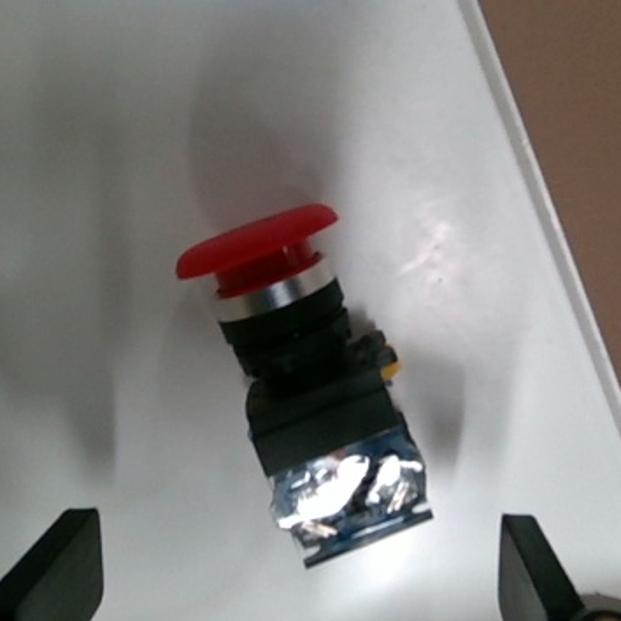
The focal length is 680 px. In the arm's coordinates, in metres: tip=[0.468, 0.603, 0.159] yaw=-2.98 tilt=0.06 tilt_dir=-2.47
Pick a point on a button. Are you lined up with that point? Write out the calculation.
Button: pixel (306, 386)
Spot straight below the gripper: (307, 530)
Offset right in the image ≈ 0.000 m
Offset up in the image ≈ 0.036 m
Image right, in the arm's axes = (cos(yaw), sin(yaw)) = (cos(-2.98), sin(-2.98)) = (-0.987, -0.161)
Image up, in the arm's axes = (-sin(yaw), cos(yaw)) = (0.161, -0.987)
Move = offset right × image right + offset up × image up = 0.000 × (-0.987, -0.161) + 0.036 × (0.161, -0.987) = (0.006, -0.036) m
Goal = tip + move = (0.468, 0.603) + (0.006, -0.036) = (0.474, 0.567) m
Length of the move = √(0.006² + (-0.036)²) = 0.036 m
Lined up (within 0.02 m)? 0.036 ≥ 0.02, so no
